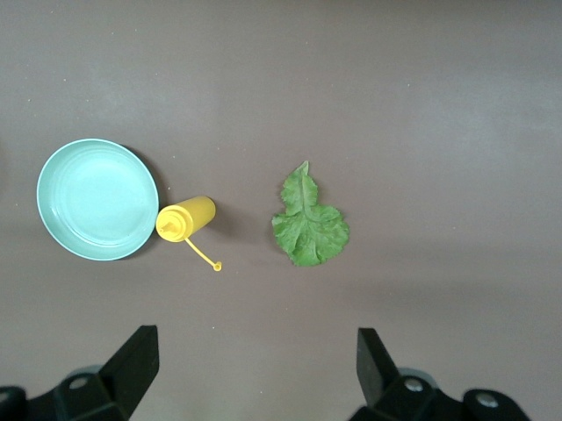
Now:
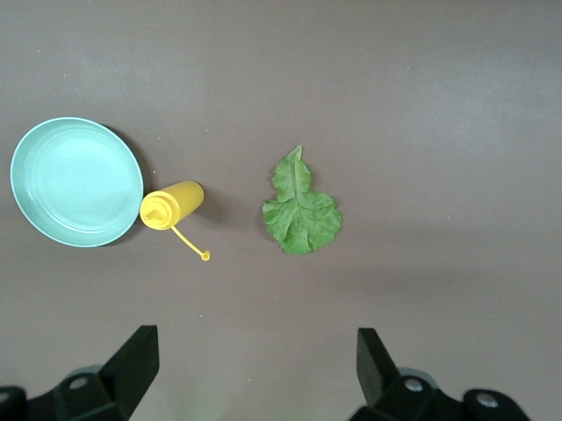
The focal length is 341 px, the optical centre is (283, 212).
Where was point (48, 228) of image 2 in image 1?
[70, 243]
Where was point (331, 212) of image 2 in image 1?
[338, 224]
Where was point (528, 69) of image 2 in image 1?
[525, 84]
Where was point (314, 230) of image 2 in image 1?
[322, 242]
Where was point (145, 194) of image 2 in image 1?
[160, 208]
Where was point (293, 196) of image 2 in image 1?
[301, 209]
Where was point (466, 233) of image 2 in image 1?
[472, 244]
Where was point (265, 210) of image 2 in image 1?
[274, 223]
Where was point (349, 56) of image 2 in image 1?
[351, 76]
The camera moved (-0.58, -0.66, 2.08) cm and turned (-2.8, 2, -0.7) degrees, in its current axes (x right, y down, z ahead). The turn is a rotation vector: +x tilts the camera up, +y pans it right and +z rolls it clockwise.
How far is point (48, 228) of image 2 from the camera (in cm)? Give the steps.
Same point in image 1: (70, 243)
Lens distortion: small
With the camera's turn undone = (70, 243) rotated by (2.8, -2, 0.7) degrees = (54, 224)
Disparity in x = 54 - 48 = 6 px, too small to triangulate
Depth ≈ 53.2 cm
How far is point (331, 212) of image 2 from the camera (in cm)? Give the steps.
Same point in image 1: (338, 224)
Lens distortion: small
With the camera's turn undone = (338, 224) rotated by (2.8, -2, 0.7) degrees = (326, 208)
Disparity in x = 326 - 331 = -5 px, too small to triangulate
Depth ≈ 54.1 cm
